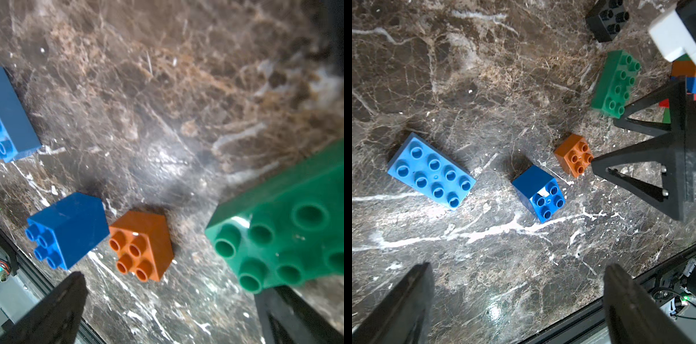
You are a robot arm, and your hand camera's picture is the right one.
Input: How far is it, along the gripper's heading, from the fingertips to the black brick near 606,18? (Unit: metres) No need to be exact. Number only.
Output: 0.20
Input: how far ahead along the gripper direction is the green oblong brick near 615,83
(Unit: metres) No need to be exact. Number only.
Output: 0.20
Input: How big is the sideways gap from the hand to the black brick near 606,18, and which way? (Unit: metres) No need to be exact. Number only. Use signs: + is right.
Output: 0.09
Input: Is the closest approach of the TCP's axis to the green oblong brick near 615,83 within 0.05 metres? (Y/N)
Output: N
